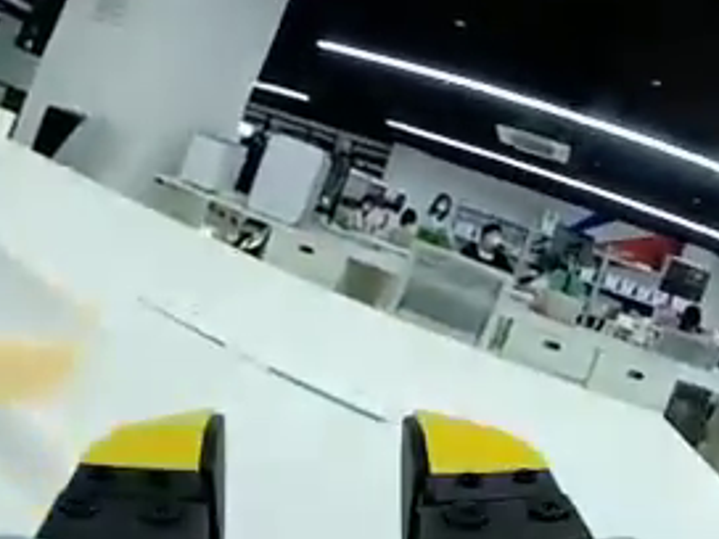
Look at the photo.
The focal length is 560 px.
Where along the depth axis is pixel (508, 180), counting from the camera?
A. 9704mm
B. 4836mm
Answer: B
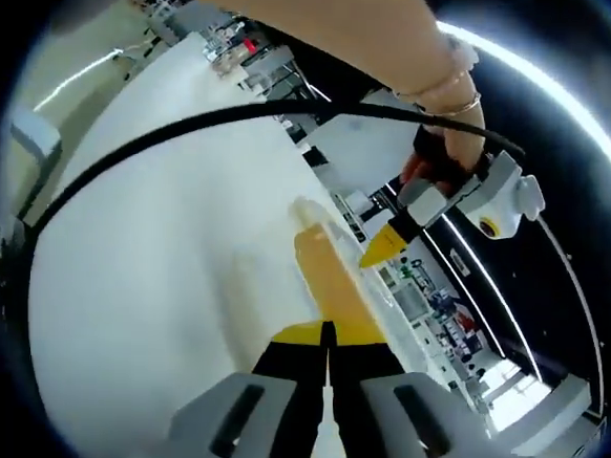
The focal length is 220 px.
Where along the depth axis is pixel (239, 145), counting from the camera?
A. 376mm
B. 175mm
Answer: A
